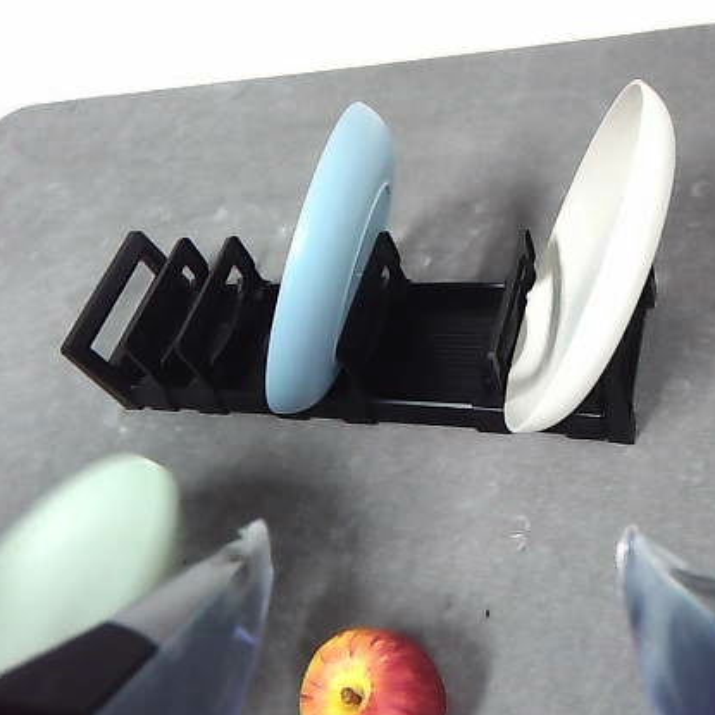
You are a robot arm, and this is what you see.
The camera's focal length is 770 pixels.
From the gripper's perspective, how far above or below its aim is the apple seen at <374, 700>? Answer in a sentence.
Move 7.7 inches down.
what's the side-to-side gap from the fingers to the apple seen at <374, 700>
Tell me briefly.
Just about 1.3 inches left.
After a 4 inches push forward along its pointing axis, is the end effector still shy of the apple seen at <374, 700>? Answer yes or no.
yes
